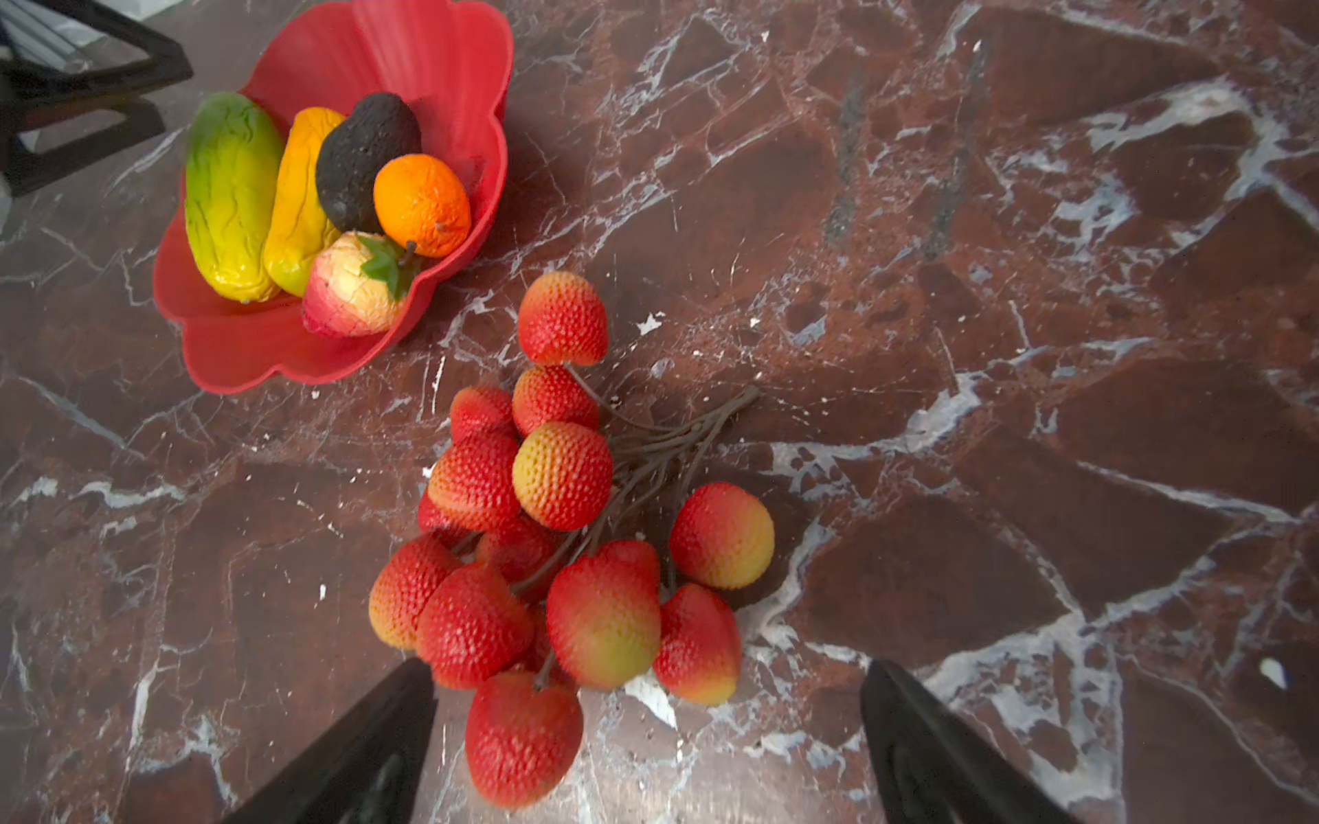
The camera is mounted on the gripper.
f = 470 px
[request] Interpolating halfway from the orange fruit @ (423, 210) toward the strawberry-like fruit @ (721, 542), is the new point to the left or right of where you started?
[reply] right
[request] Would the orange fruit @ (423, 210) survive a crop that discards the right half of the image?
[reply] yes
